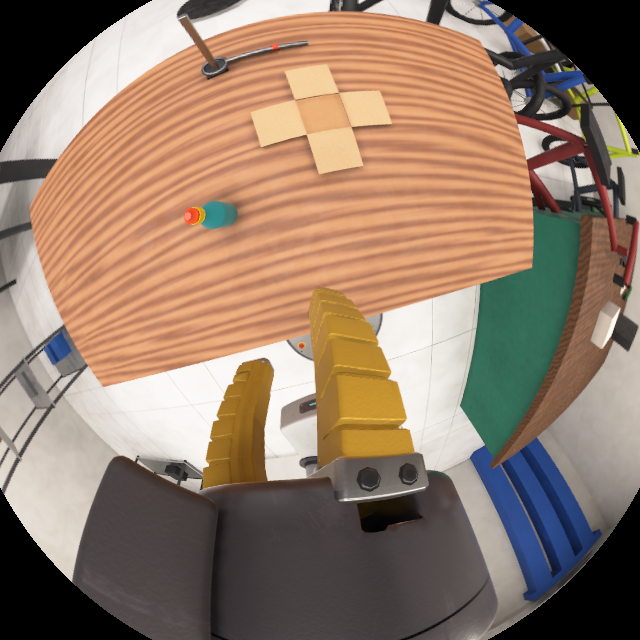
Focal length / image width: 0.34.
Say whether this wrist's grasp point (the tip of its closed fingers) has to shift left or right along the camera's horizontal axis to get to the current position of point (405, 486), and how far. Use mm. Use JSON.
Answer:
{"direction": "right", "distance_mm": 23}

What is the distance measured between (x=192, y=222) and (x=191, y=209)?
0.067ft

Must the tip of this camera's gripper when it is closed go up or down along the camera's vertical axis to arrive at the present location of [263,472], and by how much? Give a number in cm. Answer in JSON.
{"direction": "down", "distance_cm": 4.2}

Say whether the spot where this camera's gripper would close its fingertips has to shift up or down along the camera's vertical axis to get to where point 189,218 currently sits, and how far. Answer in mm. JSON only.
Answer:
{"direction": "up", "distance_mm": 173}

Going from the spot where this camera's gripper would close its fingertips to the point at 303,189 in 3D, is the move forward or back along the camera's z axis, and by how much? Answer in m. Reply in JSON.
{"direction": "forward", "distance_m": 0.273}

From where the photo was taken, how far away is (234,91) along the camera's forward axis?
272 mm

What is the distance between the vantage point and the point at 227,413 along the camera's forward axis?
0.099 metres

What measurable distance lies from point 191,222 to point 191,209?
0.80 inches

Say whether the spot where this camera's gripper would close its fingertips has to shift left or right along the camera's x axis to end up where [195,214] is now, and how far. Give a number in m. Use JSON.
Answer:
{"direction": "left", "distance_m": 0.177}

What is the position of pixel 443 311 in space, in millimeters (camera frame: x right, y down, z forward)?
(953, -66, 1495)

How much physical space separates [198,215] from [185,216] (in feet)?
0.067

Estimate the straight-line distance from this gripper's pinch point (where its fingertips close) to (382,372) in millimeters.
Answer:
88

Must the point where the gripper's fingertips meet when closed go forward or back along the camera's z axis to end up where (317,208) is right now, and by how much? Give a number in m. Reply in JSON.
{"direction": "forward", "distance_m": 0.295}

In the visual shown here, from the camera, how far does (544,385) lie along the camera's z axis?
79.9cm

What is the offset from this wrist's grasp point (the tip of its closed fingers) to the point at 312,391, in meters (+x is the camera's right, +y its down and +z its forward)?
(-0.055, 0.565, 1.590)

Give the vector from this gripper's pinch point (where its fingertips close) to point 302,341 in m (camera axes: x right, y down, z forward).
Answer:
(-0.091, 0.096, 1.070)

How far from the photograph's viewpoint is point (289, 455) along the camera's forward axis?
2.213 m

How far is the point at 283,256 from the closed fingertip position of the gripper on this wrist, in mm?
385

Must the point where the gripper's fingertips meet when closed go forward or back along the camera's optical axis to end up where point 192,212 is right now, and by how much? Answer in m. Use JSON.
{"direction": "forward", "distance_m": 0.117}

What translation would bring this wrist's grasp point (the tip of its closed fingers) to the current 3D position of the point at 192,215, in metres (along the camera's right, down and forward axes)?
(-0.180, -0.178, 0.117)
